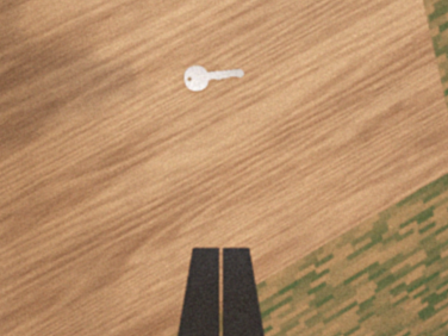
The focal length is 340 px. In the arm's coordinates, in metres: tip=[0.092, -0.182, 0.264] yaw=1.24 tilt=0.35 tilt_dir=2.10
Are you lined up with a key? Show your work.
Key: pixel (204, 76)
Spot straight below the gripper: (169, 138)
Gap right in the picture ≈ 0.031 m
Gap up in the picture ≈ 0.054 m
Picture right, in the arm's axes = (cos(yaw), sin(yaw)) = (cos(1.24), sin(1.24)) = (0.325, 0.946)
Picture up, in the arm's axes = (-sin(yaw), cos(yaw)) = (-0.946, 0.325)
Move = gap right × picture right + gap up × picture up = 0.031 × (0.325, 0.946) + 0.054 × (-0.946, 0.325) = (-0.041, 0.047) m
Goal = tip + move = (0.092, -0.182) + (-0.041, 0.047) = (0.051, -0.135) m
Length of the move = √((-0.041)² + 0.047²) = 0.062 m
Lined up (within 0.02 m)? 0.062 ≥ 0.02, so no
